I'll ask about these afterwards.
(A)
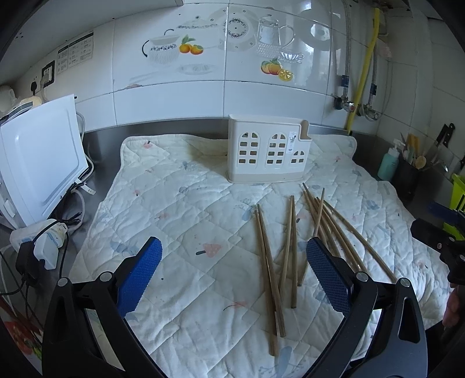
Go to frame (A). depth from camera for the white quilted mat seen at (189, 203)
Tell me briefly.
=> Around 33.0 cm.
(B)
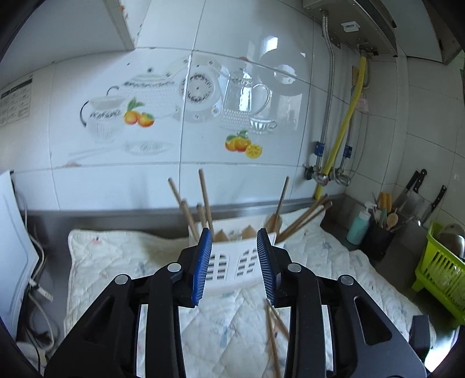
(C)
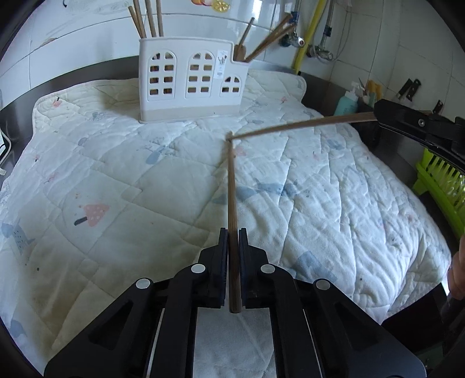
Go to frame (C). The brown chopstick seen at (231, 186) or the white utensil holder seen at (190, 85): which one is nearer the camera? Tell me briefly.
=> The brown chopstick, it seems.
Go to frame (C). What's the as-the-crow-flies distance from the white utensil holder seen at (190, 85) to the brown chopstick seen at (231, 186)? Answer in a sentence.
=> It comes to 19.4 cm.
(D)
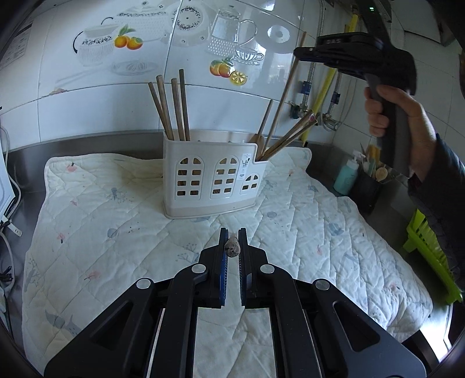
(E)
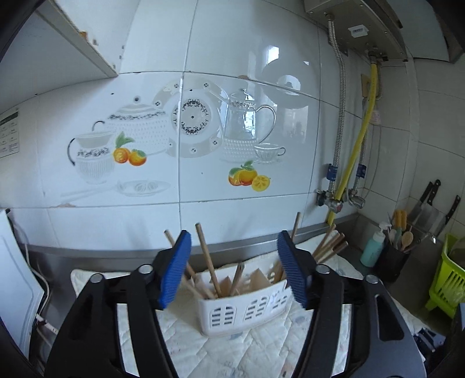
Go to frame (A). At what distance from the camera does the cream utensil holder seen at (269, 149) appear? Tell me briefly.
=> Around 36.9 cm.
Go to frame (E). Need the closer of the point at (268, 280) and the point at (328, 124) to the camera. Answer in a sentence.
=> The nearer one is the point at (268, 280).
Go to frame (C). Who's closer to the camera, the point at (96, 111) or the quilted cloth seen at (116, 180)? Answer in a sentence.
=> The quilted cloth seen at (116, 180) is closest.
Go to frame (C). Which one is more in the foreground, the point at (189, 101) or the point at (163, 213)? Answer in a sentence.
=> The point at (163, 213) is the nearer one.
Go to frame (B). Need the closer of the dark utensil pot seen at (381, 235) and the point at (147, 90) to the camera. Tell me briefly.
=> The point at (147, 90).
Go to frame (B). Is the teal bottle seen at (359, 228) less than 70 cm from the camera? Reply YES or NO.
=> YES
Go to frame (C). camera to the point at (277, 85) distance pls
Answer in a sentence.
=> I'd estimate 45.5 cm.
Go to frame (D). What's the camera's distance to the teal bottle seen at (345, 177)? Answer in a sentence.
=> It's roughly 53.3 cm from the lens.
